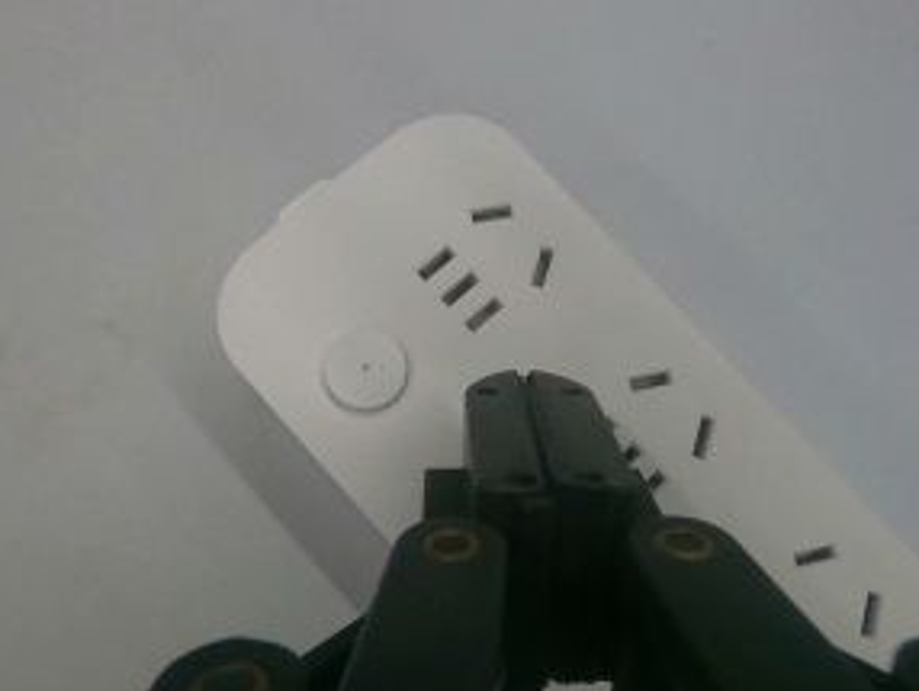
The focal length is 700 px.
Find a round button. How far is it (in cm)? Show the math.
Location: (364, 358)
Opposite edges: (335, 342), (394, 401)
Apparent span = sqrt((394 - 335)^2 + (401 - 342)^2) = 83 px
Physical span: about 1.4 cm
Distance = focal length * physical span / apparent span = 700 * 1.4 / 83 = 11.8 cm
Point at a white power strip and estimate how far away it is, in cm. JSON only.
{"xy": [435, 274], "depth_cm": 12.5}
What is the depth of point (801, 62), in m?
0.177
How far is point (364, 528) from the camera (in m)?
0.147
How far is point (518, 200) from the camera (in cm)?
12.8
